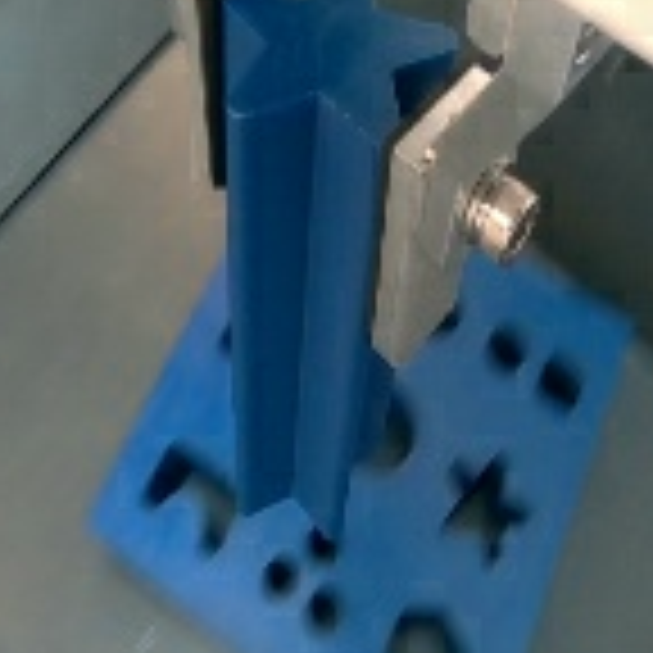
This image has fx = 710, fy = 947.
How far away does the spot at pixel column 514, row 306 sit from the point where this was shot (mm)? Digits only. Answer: 423
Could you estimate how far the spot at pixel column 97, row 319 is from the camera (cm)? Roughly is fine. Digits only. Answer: 48
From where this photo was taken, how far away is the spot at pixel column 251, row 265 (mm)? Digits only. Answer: 131
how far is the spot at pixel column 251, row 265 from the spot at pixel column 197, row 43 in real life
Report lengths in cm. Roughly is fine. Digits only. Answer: 3
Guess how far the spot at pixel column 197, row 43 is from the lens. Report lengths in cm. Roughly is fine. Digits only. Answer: 13
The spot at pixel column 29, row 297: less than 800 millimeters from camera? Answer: Yes
